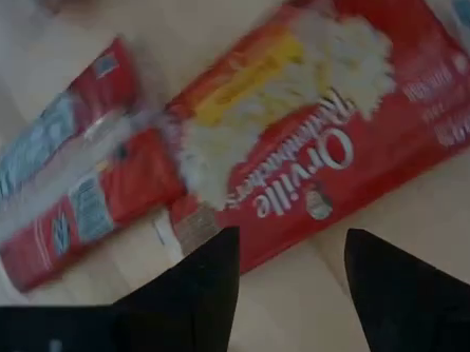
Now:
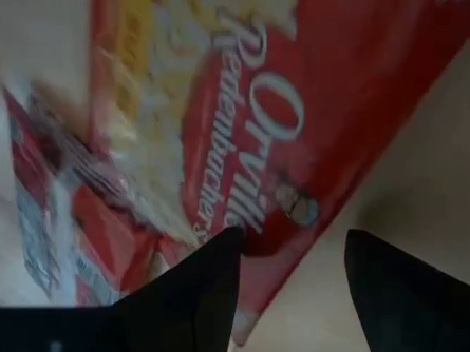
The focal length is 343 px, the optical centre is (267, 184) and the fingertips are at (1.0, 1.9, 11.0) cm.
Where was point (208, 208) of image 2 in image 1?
[248, 186]
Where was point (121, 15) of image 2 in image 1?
[265, 54]
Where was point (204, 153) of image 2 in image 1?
[268, 153]
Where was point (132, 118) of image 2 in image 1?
[226, 109]
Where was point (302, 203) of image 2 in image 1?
[322, 206]
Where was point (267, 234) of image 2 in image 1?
[285, 217]
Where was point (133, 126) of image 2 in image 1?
[223, 114]
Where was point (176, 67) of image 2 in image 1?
[285, 99]
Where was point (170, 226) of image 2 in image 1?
[205, 188]
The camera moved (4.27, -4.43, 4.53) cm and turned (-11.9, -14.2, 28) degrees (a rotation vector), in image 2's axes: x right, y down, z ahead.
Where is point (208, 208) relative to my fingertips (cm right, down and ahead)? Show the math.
Match in image 1: (248, 186)
Lens distortion: small
Corrected for the turn = (248, 186) rotated by (11.9, 14.2, -28) degrees = (317, 104)
Parallax in x = 317 − 208 = 109 px
Pixels from centre = 317 − 267 = 50 px
Depth = (focal length × move right − pixels from centre × move ahead) ÷ parallax = (343 × 4.27 − 50 × 4.53) ÷ 109 = (1464.61 − 226.5) ÷ 109 = 1238.11 ÷ 109 = 11.4 cm
Right of the camera = (x − centre x) × depth ÷ focal length = (208 − 267) × 11.4 ÷ 343 = -2.0 cm
Down from the camera = (y − centre y) × depth ÷ focal length = (208 − 184) × 11.4 ÷ 343 = 0.8 cm
Offset = (right, down, depth) − fingertips = (-2.0, 0.8, 11.4) − (1.0, 1.9, 11.0) = (-3.0, -1.1, 0.4) cm
Would the fingertips close on that exact spot? maybe
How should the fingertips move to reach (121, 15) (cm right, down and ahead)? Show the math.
Match in image 1: (265, 54)
Lens distortion: small
Corrected for the turn = (265, 54) rotated by (11.9, 14.2, -28) degrees = (265, -37)
Parallax in x = 265 − 121 = 144 px
Pixels from centre = 265 − 267 = -2 px
Depth = (focal length × move right − pixels from centre × move ahead) ÷ parallax = (343 × 4.27 − (-2) × 4.53) ÷ 144 = (1464.61 − (-9.06)) ÷ 144 = 1473.67 ÷ 144 = 10.2 cm
Right of the camera = (x − centre x) × depth ÷ focal length = (121 − 267) × 10.2 ÷ 343 = -4.3 cm
Down from the camera = (y − centre y) × depth ÷ focal length = (15 − 184) × 10.2 ÷ 343 = -5.0 cm
Offset = (right, down, depth) − fingertips = (-4.3, -5.0, 10.2) − (1.0, 1.9, 11.0) = (-5.3, -6.9, -0.8) cm
Would the fingertips close on that exact spot? no
